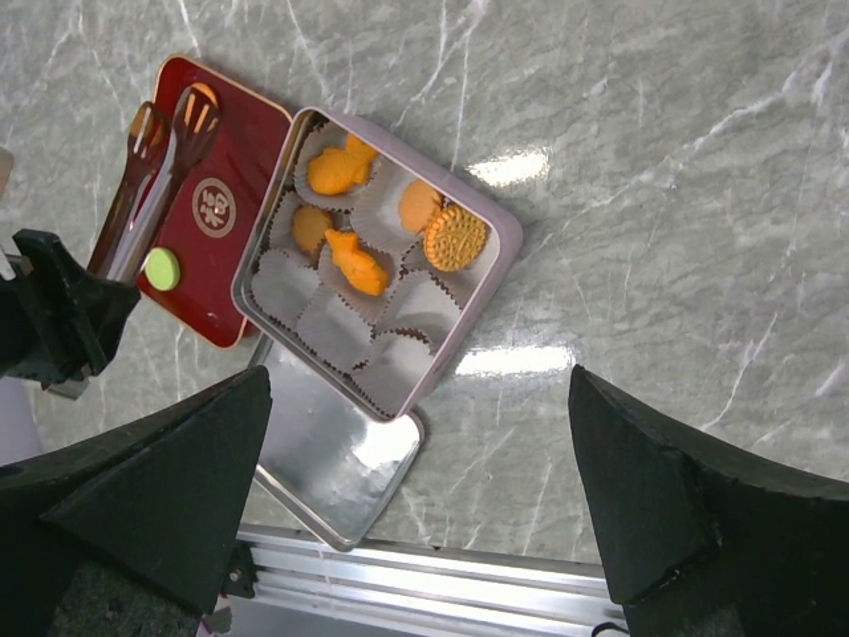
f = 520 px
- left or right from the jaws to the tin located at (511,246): right
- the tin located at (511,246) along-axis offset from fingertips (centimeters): 18.1
